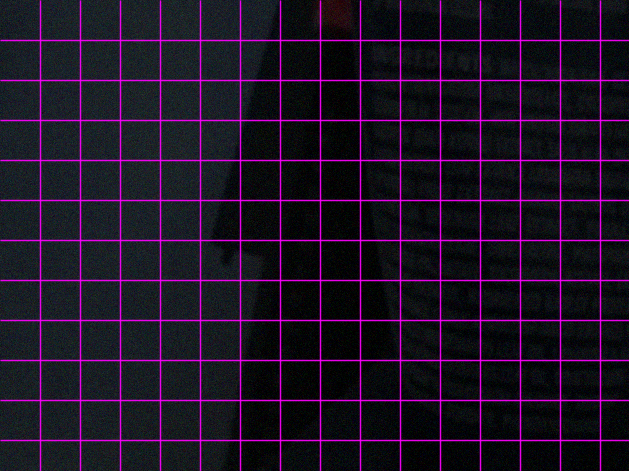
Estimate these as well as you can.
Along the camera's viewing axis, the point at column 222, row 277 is 126.0 cm out.
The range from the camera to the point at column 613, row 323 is 7.5 cm.
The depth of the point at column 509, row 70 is 7.0 cm.
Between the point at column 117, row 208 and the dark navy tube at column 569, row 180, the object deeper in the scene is the point at column 117, row 208.
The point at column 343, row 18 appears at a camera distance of 22.1 cm.
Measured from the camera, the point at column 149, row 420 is 127.4 cm away.
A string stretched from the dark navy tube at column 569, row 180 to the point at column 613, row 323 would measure 1.4 cm.
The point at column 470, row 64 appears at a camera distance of 7.0 cm.
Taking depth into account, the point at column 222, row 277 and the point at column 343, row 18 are 105.4 cm apart.
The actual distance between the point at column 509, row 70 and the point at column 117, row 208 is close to 132.1 cm.
